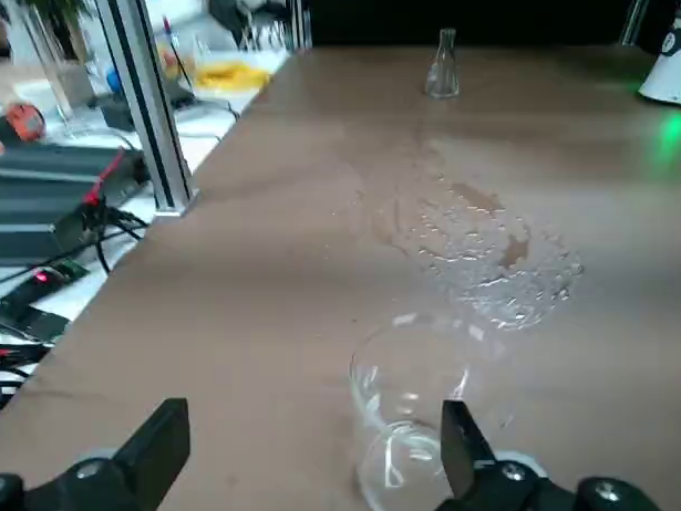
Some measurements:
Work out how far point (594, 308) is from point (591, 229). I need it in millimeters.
166 mm.

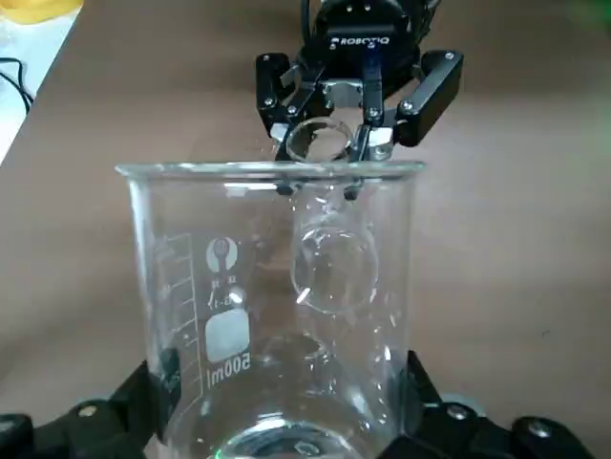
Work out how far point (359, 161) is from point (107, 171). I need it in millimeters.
404 mm.

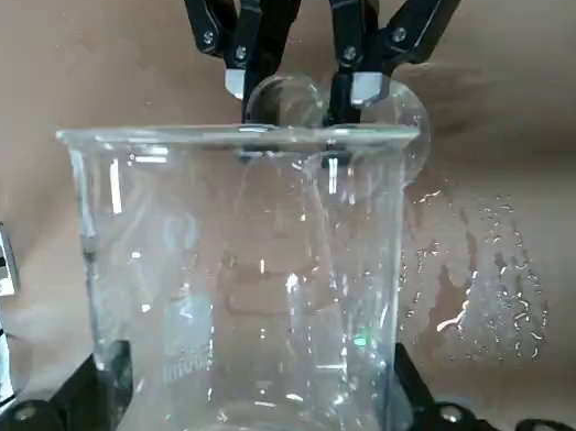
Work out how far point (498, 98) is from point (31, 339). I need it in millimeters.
545 mm.

